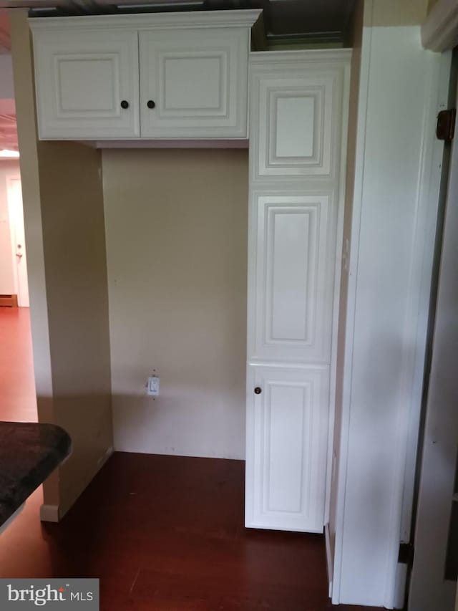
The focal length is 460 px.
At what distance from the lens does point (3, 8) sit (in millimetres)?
1908

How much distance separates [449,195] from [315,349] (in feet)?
2.85

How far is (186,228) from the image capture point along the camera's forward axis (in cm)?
273

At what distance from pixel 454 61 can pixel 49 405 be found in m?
2.18

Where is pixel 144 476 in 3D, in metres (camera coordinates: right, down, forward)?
(-0.51, 1.03, 2.75)

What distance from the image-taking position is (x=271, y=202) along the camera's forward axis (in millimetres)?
1966

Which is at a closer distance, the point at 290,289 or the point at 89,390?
the point at 290,289

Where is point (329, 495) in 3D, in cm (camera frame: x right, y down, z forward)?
(47, 89, 213)

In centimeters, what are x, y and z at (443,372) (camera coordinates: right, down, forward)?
(74, 23, 158)

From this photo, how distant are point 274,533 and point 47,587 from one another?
108cm

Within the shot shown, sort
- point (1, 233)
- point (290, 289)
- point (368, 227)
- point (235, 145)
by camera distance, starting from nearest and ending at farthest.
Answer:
point (368, 227) < point (290, 289) < point (235, 145) < point (1, 233)

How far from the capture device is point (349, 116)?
184cm

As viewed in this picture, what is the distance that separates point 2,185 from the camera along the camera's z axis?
7.21 meters

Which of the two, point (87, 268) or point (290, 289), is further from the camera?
point (87, 268)

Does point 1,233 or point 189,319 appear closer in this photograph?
point 189,319

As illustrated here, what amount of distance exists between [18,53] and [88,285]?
3.79 ft

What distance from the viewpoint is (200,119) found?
1.91 meters

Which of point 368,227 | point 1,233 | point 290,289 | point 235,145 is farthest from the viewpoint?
point 1,233

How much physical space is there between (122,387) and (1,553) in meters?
1.11

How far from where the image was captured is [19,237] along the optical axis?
721 cm

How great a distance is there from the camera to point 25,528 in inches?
89.2

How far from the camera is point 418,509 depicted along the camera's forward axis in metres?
1.69

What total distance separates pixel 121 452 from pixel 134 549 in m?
0.93
